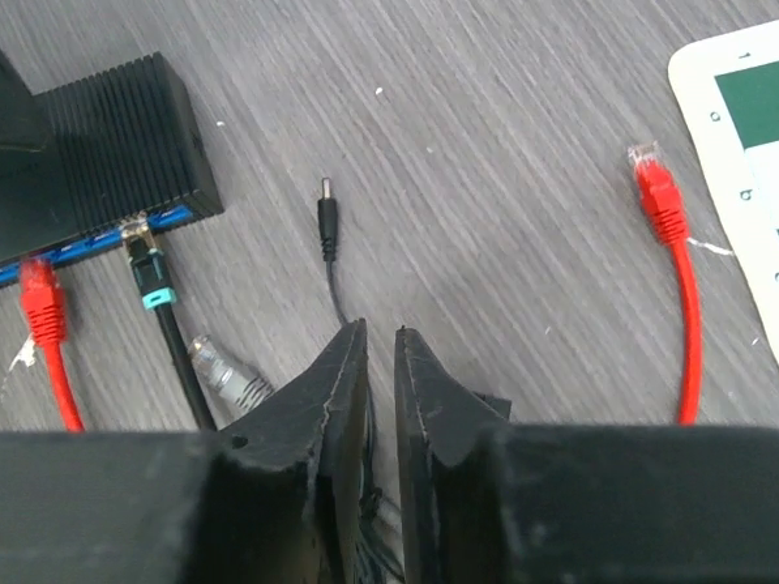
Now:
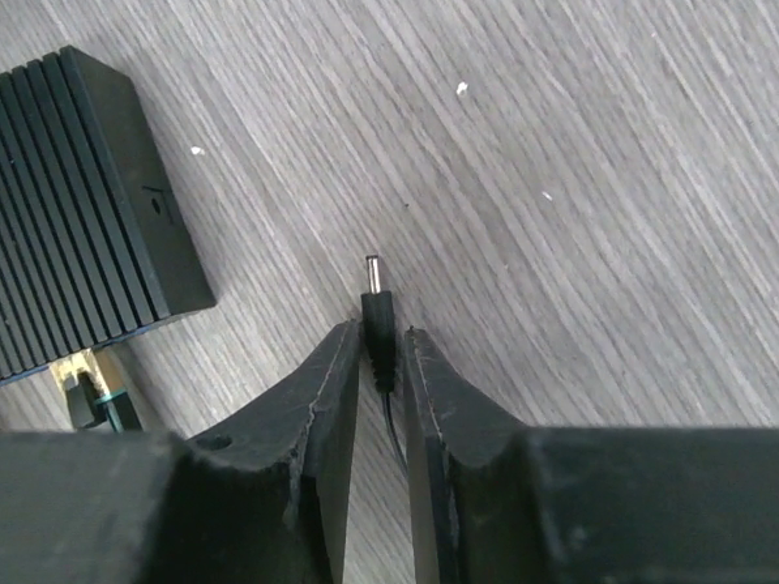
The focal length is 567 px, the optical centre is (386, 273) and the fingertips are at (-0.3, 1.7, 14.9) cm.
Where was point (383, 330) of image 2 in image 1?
[327, 223]
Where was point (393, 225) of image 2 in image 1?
[336, 166]
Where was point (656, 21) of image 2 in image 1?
[492, 57]
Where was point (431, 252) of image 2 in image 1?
[359, 182]
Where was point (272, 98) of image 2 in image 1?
[267, 95]
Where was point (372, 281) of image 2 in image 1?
[324, 192]
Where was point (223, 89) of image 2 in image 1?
[239, 90]
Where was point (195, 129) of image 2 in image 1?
[219, 112]
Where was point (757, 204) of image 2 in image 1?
[557, 156]
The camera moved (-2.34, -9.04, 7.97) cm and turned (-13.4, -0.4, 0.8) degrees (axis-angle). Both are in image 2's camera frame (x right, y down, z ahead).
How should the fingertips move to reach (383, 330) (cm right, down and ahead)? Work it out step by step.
In image 1: (327, 223)
Lens distortion: small
With the camera's turn undone = (327, 223) rotated by (13.4, 0.4, -0.8) degrees = (326, 85)
Shift in y = 85 - 330 = -245 px
Pixels from centre = 85 - 273 = -188 px
Depth = (focal length * move down - pixels from centre * move ahead) / shift = (567 * (-9.04) - (-188) * 7.97) / (-245) = (-5125.68 - (-1498.36)) / (-245) = -3627.32 / (-245) = 14.8 cm
Right of the camera = (x - centre x) * depth / focal length = (383 - 386) * 14.8 / 567 = -0.1 cm
Down from the camera = (y - centre y) * depth / focal length = (330 - 273) * 14.8 / 567 = 1.5 cm
Offset = (right, down, depth) - fingertips = (-0.1, 1.5, 14.8) - (-0.3, 1.7, 14.9) = (0.2, -0.2, -0.1) cm
Between the fingers? yes
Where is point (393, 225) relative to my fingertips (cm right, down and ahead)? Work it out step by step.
In image 1: (336, 166)
Lens distortion: small
With the camera's turn undone = (336, 166) rotated by (13.4, 0.4, -0.8) degrees = (334, 20)
Shift in y = 20 - 225 = -205 px
Pixels from centre = 20 - 273 = -253 px
Depth = (focal length * move down - pixels from centre * move ahead) / shift = (567 * (-9.04) - (-253) * 7.97) / (-205) = (-5125.68 - (-2016.41)) / (-205) = -3109.27 / (-205) = 15.2 cm
Right of the camera = (x - centre x) * depth / focal length = (393 - 386) * 15.2 / 567 = 0.2 cm
Down from the camera = (y - centre y) * depth / focal length = (225 - 273) * 15.2 / 567 = -1.3 cm
Offset = (right, down, depth) - fingertips = (0.2, -1.3, 15.2) - (-0.3, 1.7, 14.9) = (0.5, -3.0, 0.3) cm
Between the fingers? no
